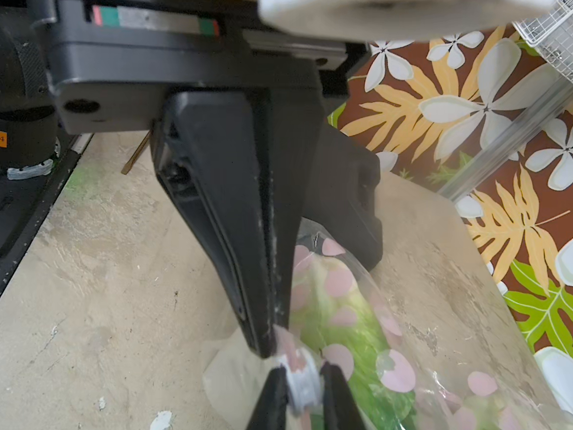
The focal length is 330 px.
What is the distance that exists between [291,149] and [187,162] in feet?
0.101

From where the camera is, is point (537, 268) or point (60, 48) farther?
point (537, 268)

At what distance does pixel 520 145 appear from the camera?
690mm

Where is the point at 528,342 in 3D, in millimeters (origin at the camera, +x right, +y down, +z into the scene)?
(444, 217, 597)

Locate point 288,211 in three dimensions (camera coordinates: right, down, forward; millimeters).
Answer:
(1, -1, 105)

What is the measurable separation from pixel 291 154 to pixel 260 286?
3.9 cm

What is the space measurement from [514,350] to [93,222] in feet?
2.037

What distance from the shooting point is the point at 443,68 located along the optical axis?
59.2 centimetres

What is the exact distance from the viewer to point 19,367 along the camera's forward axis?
0.238 metres

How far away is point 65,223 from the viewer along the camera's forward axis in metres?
0.309

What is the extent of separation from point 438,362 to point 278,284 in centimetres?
40.8

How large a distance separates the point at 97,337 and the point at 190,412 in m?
0.090

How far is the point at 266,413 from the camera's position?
77 mm

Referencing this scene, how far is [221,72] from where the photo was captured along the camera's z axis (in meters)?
0.089

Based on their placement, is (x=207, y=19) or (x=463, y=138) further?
(x=463, y=138)

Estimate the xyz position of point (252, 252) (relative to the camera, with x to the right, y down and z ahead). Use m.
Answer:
(-0.010, 0.010, 0.101)

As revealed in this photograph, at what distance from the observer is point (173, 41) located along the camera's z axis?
8.5cm

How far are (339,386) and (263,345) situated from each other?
0.032 metres

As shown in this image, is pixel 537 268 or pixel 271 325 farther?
pixel 537 268

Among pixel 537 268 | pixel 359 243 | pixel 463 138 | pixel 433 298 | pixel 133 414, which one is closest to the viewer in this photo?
pixel 133 414

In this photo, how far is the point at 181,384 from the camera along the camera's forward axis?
0.277m

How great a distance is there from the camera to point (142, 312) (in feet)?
0.969

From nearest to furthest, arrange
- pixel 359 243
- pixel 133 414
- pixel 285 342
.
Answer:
pixel 285 342
pixel 133 414
pixel 359 243
